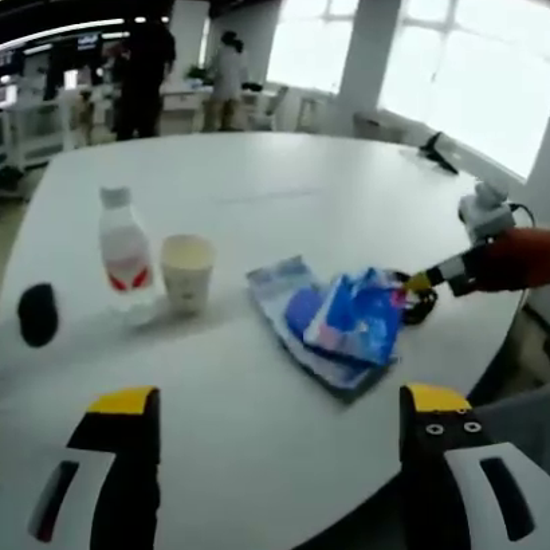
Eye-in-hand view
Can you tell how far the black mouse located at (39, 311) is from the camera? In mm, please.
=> 266 mm
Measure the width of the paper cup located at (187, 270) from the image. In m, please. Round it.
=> 0.05 m
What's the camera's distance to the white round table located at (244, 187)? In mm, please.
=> 680 mm
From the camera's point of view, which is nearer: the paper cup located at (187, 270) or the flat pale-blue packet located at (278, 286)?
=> the paper cup
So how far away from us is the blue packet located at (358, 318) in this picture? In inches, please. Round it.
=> 14 in
